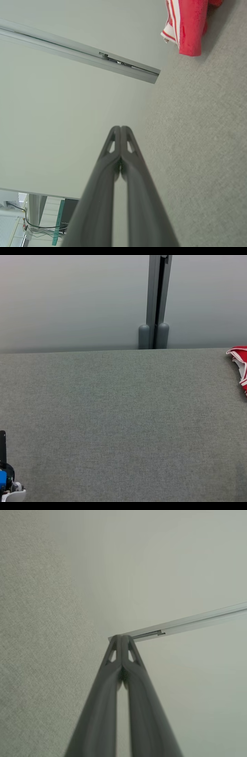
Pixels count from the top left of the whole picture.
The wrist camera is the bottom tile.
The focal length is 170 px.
The estimated depth of the surface at column 153, row 612 from the camera is 25.9 inches.
From the lens, the surface at column 19, row 720 is about 6.6 inches away.
Depth comparison of the surface at column 12, row 653 and the surface at column 48, row 685: the farther is the surface at column 48, row 685.
A string stretched from the surface at column 48, row 685 to the surface at column 12, row 653 would measure 2.3 inches.
The distance between the camera and the surface at column 137, row 698 comes out to 2.6 inches.
Relative to the camera, the surface at column 60, row 682 sits at a depth of 9.1 inches.
